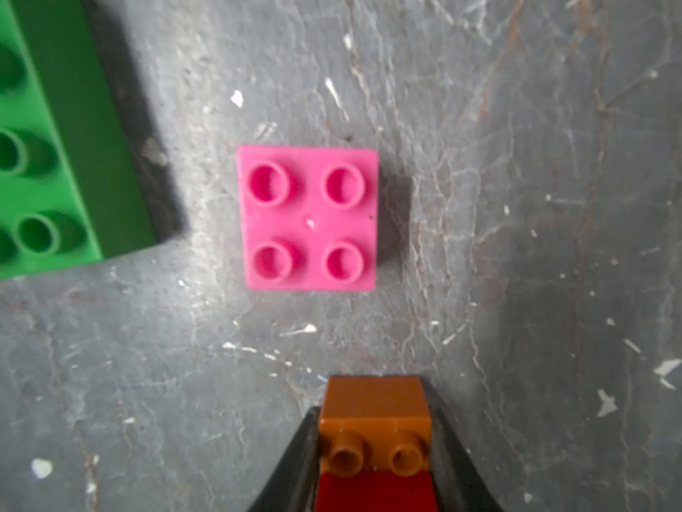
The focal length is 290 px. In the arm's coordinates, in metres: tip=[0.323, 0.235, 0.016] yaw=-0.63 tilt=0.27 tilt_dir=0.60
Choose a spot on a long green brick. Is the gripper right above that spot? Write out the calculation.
Long green brick: at (66, 214)
Going straight down, the gripper lands at: (381, 420)
Error right in the picture ≈ -0.073 m
Error up in the picture ≈ 0.064 m
Picture right, in the arm's axes = (cos(yaw), sin(yaw)) = (cos(-0.63), sin(-0.63)) = (0.808, -0.589)
Picture up, in the arm's axes = (-sin(yaw), cos(yaw)) = (0.589, 0.808)
Move = error right × picture right + error up × picture up = -0.073 × (0.808, -0.589) + 0.064 × (0.589, 0.808) = (-0.021, 0.095) m
Target = tip + move = (0.323, 0.235) + (-0.021, 0.095) = (0.302, 0.330) m
Distance to move = √((-0.021)² + 0.095²) = 0.097 m
Lined up (within 0.02 m)? 0.097 ≥ 0.02, so no
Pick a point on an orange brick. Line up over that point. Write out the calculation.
Orange brick: at (376, 420)
Going straight down, the gripper lands at: (381, 420)
Error right in the picture ≈ -0.003 m
Error up in the picture ≈ 0.011 m
Picture right, in the arm's axes = (cos(yaw), sin(yaw)) = (cos(-0.63), sin(-0.63)) = (0.808, -0.589)
Picture up, in the arm's axes = (-sin(yaw), cos(yaw)) = (0.589, 0.808)
Move = error right × picture right + error up × picture up = -0.003 × (0.808, -0.589) + 0.011 × (0.589, 0.808) = (0.004, 0.011) m
Target = tip + move = (0.323, 0.235) + (0.004, 0.011) = (0.327, 0.246) m
Distance to move = √(0.004² + 0.011²) = 0.012 m
Lined up before the move (within 0.02 m)? 0.012 < 0.02, so yes
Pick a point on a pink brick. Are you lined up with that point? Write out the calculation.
Pink brick: at (307, 190)
Going straight down, the gripper lands at: (381, 420)
Error right in the picture ≈ -0.018 m
Error up in the picture ≈ 0.069 m
Picture right, in the arm's axes = (cos(yaw), sin(yaw)) = (cos(-0.63), sin(-0.63)) = (0.808, -0.589)
Picture up, in the arm's axes = (-sin(yaw), cos(yaw)) = (0.589, 0.808)
Move = error right × picture right + error up × picture up = -0.018 × (0.808, -0.589) + 0.069 × (0.589, 0.808) = (0.026, 0.066) m
Target = tip + move = (0.323, 0.235) + (0.026, 0.066) = (0.349, 0.301) m
Distance to move = √(0.026² + 0.066²) = 0.071 m
Lined up (within 0.02 m)? 0.071 ≥ 0.02, so no
